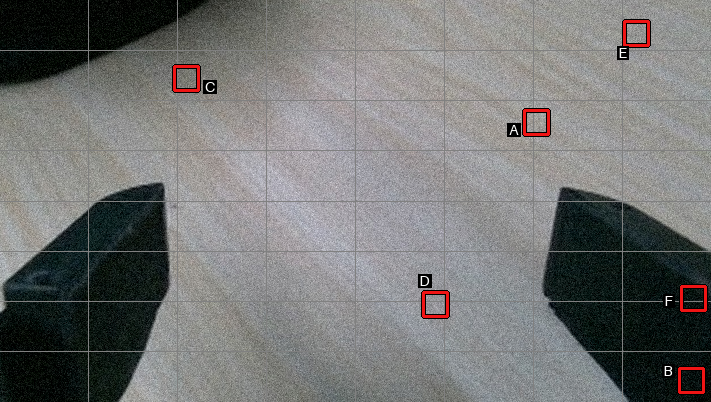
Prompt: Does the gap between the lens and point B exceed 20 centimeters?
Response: No.

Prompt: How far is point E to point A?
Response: 6.9 centimeters.

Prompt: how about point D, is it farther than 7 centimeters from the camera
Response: Yes.

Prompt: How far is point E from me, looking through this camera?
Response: 20.9 centimeters.

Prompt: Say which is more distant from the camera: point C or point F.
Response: Point C.

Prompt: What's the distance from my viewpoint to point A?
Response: 18.3 centimeters.

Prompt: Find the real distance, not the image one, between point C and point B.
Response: 18.3 centimeters.

